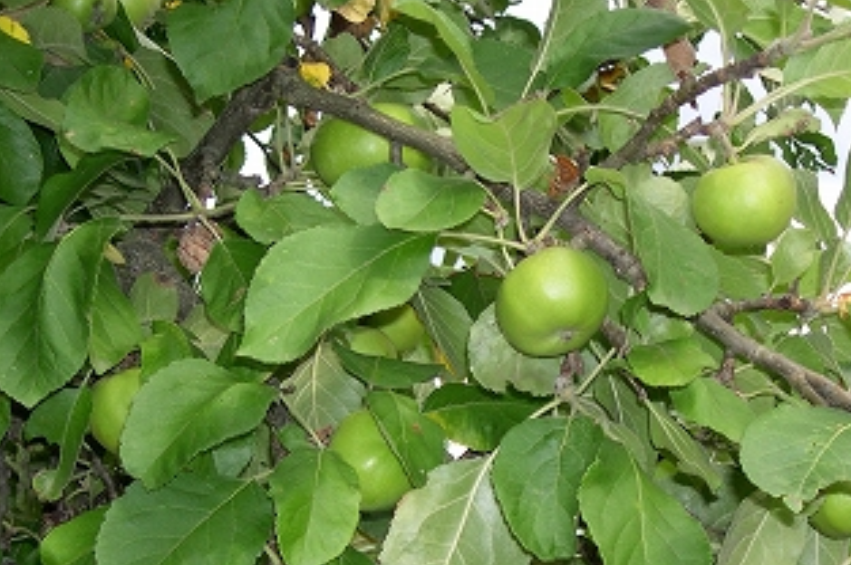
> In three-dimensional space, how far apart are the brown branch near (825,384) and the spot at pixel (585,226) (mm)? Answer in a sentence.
A string stretched from the brown branch near (825,384) to the spot at pixel (585,226) would measure 147 millimeters.
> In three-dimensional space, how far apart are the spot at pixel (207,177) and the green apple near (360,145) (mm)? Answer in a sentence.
A string stretched from the spot at pixel (207,177) to the green apple near (360,145) would measure 112 millimeters.
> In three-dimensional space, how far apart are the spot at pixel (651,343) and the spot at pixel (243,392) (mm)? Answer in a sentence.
A string stretched from the spot at pixel (651,343) to the spot at pixel (243,392) would measure 209 millimeters.
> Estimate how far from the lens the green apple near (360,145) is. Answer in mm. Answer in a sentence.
The green apple near (360,145) is at a depth of 1125 millimeters.
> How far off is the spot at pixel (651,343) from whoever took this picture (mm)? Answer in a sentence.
From the viewpoint of this photo, the spot at pixel (651,343) is 1010 millimeters away.
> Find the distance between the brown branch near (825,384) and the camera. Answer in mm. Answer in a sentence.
The brown branch near (825,384) is at a depth of 1013 millimeters.
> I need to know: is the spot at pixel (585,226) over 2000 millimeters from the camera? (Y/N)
N
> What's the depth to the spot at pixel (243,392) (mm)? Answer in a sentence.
Along the camera's viewing axis, the spot at pixel (243,392) is 1007 millimeters out.
